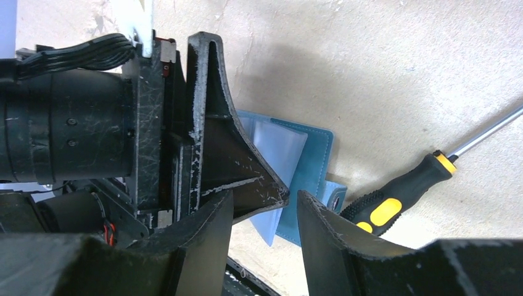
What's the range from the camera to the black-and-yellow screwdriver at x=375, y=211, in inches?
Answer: Approximately 7.4 inches.
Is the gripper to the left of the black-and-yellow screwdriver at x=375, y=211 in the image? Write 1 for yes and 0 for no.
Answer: 1
